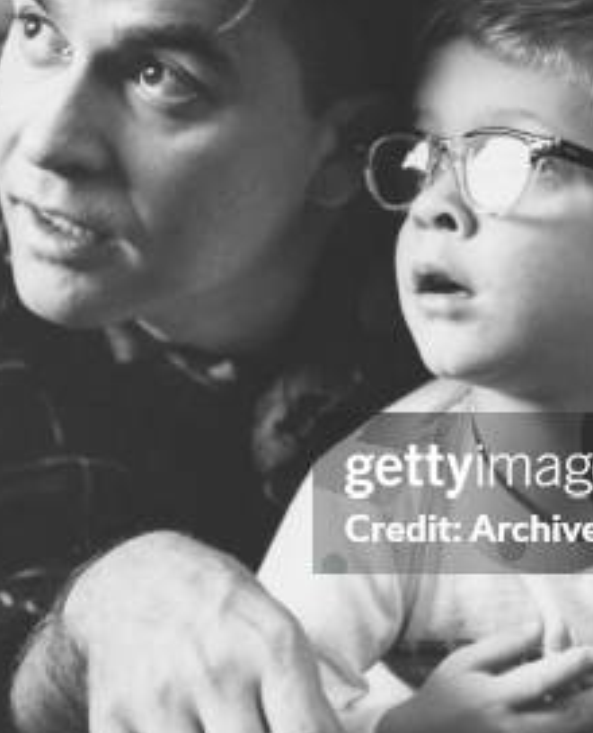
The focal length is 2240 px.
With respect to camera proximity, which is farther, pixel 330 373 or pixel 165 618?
pixel 330 373

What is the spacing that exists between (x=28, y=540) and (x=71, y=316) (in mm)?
114

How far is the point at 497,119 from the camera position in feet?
3.31

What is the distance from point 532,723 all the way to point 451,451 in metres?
0.15

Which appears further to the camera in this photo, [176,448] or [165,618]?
[176,448]

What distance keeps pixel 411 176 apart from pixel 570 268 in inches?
3.8

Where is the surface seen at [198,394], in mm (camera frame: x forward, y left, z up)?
(1170, 51, -15)

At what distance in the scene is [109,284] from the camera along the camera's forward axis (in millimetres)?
1103

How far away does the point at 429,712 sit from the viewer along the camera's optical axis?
38.1 inches

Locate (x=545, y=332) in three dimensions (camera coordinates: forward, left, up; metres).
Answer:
(1.02, -0.11, 0.02)

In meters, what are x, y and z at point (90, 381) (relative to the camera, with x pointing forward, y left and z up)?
(1.17, 0.11, -0.01)

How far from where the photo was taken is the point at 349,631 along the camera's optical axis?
102cm

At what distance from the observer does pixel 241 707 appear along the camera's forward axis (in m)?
0.92

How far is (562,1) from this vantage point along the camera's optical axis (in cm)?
101

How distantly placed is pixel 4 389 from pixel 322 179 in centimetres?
20

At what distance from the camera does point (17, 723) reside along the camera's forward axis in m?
1.05

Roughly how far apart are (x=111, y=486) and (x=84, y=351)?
0.07 m

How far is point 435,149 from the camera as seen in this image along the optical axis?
1043 millimetres

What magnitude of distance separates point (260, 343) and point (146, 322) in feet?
0.20

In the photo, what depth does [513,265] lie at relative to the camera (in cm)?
101

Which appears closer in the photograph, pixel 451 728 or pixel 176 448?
pixel 451 728
